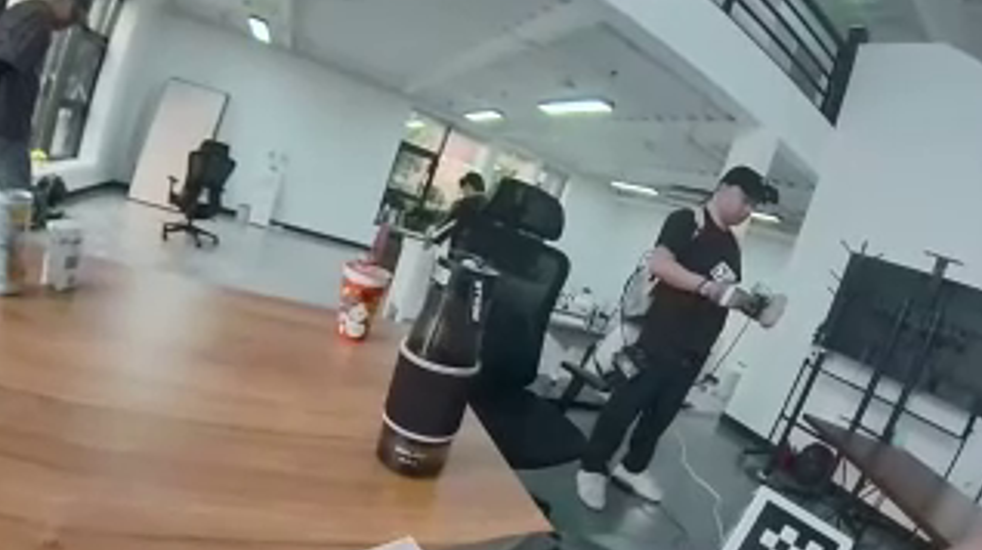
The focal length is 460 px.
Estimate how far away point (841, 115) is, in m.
3.57
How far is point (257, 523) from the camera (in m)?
0.35
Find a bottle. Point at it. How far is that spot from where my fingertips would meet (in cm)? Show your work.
Where the fingertips would meet: at (578, 513), depth ≈ 11.0 cm
Bottle: at (436, 366), depth ≈ 48.1 cm
Forward = object depth − fingertip depth = 48.1 − 11.0 = 37.1 cm
Right of the fingertips ≈ -12.4 cm
Down from the fingertips ≈ 1.7 cm
Total distance = √(forward² + right² + down²) = √(37.1² + (-12.4)² + 1.7²) = 39.2 cm
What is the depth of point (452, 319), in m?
0.48
